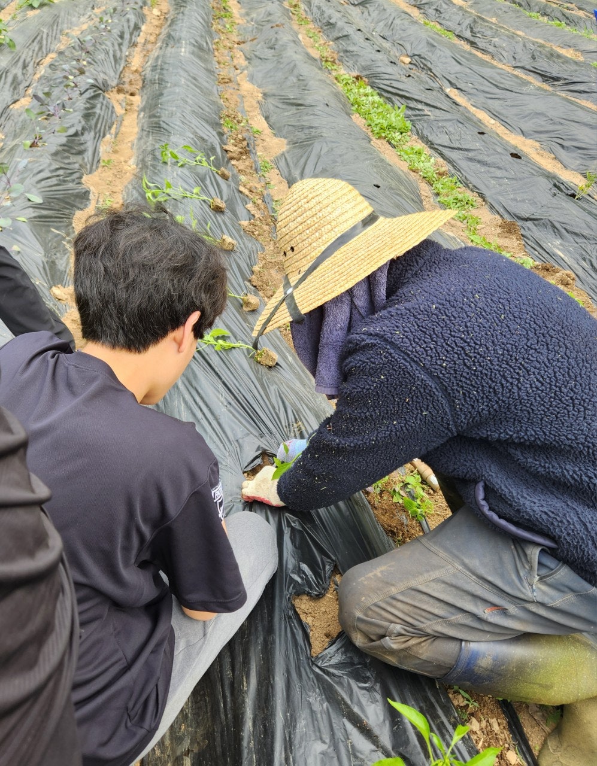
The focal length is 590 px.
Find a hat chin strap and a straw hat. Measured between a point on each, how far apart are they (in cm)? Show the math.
Hat chin strap: at (311, 268), depth: about 93.9 cm
Straw hat: at (345, 254), depth: about 92.1 cm
Offset across the image: about 5.6 cm
Depth offset = 93.9 - 92.1 = 1.8 cm
Straight-line distance = sqrt(offset across the image^2 + depth offset^2) = sqrt(5.6^2 + 1.8^2) = 5.9 cm
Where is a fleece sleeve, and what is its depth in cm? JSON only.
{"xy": [369, 428], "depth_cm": 89.7}
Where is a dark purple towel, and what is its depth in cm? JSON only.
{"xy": [336, 328], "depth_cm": 95.5}
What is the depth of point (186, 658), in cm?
93.3
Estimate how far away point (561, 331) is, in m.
0.853
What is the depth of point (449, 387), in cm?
83.2
